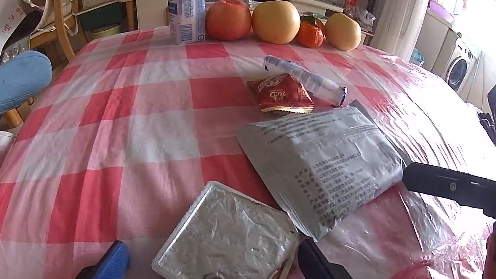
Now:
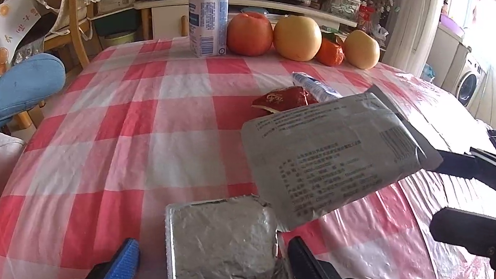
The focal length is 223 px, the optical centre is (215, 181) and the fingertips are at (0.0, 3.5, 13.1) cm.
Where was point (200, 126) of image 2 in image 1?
[177, 107]
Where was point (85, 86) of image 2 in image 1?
[70, 78]
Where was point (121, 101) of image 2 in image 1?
[103, 89]
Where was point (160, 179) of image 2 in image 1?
[138, 156]
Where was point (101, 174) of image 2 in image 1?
[85, 156]
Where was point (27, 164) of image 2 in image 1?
[16, 153]
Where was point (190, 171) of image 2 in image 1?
[166, 147]
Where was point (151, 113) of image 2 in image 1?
[131, 98]
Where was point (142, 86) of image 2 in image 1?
[124, 73]
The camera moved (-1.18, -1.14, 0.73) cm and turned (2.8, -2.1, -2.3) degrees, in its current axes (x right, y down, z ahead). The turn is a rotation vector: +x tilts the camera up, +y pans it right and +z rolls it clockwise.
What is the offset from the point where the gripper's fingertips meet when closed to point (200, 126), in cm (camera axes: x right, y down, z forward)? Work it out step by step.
Same point in image 1: (177, 107)
Lens distortion: too large to triangulate
Estimated depth ≈ 18.6 cm
Right of the camera = (x - centre x) * depth / focal length = (200 - 215) * 18.6 / 223 = -1.3 cm
Down from the camera = (y - centre y) * depth / focal length = (126 - 181) * 18.6 / 223 = -4.6 cm
Offset = (right, down, depth) - fingertips = (-1.3, -4.6, 18.6) - (0.0, 3.5, 13.1) = (-1.3, -8.1, 5.5) cm
Would closing now pinch that exact spot? no
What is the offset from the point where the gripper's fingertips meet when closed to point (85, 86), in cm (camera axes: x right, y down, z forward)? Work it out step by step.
Same point in image 1: (70, 78)
Lens distortion: too large to triangulate
Estimated depth ≈ 24.5 cm
Right of the camera ≈ -17.9 cm
Down from the camera ≈ -13.0 cm
Offset = (right, down, depth) - fingertips = (-17.9, -13.0, 24.5) - (0.0, 3.5, 13.1) = (-17.9, -16.5, 11.4) cm
Would closing now pinch that exact spot? no
